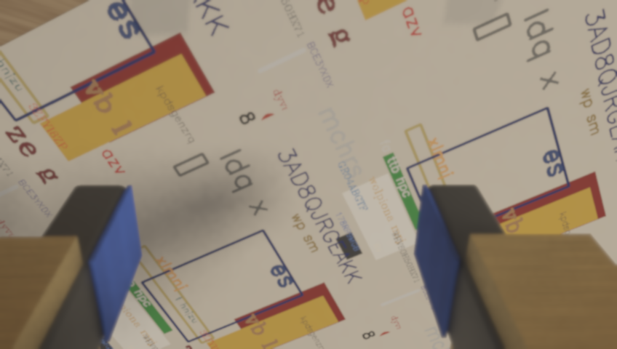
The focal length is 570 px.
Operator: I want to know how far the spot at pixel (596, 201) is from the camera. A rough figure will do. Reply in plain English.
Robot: Maybe 20 centimetres.
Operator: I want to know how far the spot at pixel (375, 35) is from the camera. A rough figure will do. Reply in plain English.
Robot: Maybe 16 centimetres.
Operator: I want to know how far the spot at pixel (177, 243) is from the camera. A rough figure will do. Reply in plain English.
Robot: Maybe 19 centimetres.
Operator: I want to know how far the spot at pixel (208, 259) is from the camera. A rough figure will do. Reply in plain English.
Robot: Maybe 20 centimetres.
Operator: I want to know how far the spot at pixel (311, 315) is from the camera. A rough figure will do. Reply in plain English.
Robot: Maybe 21 centimetres.
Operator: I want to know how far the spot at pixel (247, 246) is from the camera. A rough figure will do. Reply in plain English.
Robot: Maybe 19 centimetres.
